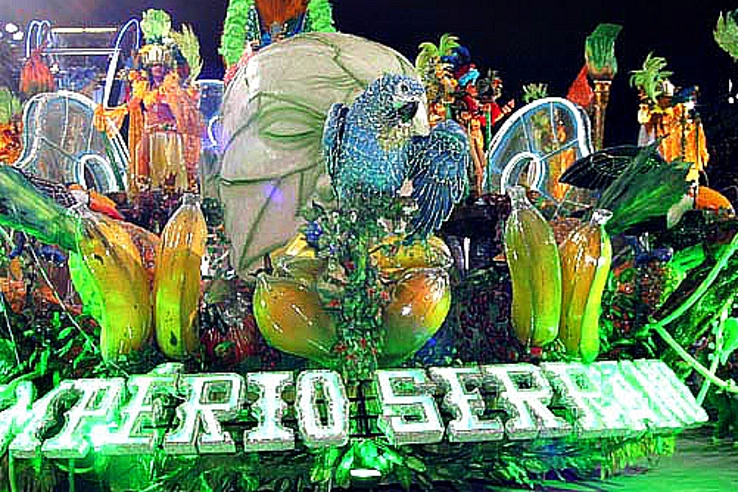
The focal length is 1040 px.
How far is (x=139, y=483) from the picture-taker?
856 centimetres

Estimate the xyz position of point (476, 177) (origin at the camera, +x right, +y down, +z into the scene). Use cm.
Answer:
(145, -93, 1412)

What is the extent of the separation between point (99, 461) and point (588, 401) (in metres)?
4.08

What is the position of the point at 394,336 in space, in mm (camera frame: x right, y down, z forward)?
(207, 750, 8630)

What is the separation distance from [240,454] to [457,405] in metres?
1.73

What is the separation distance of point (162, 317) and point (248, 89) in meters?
3.00

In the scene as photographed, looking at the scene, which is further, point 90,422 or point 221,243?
point 221,243

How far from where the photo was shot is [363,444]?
8.19m

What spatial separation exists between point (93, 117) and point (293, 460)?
807 cm

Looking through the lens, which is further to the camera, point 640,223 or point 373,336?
point 640,223

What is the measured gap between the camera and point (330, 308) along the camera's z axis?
8.44 meters

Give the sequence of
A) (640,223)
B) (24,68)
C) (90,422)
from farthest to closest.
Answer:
(24,68) → (640,223) → (90,422)

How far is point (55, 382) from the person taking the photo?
9.23m

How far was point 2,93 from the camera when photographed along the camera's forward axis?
17.7 m

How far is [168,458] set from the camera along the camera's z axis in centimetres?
817

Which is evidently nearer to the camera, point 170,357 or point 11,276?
point 170,357

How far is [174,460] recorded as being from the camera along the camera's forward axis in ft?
26.8

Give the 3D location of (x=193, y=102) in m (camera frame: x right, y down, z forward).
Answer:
(-2.55, -2.09, 15.09)

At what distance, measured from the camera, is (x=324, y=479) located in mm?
8085

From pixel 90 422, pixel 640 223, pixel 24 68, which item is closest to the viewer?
pixel 90 422

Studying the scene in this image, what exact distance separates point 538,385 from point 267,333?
2243 millimetres

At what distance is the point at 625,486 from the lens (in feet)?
32.5

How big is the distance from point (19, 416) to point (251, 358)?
1.95 meters
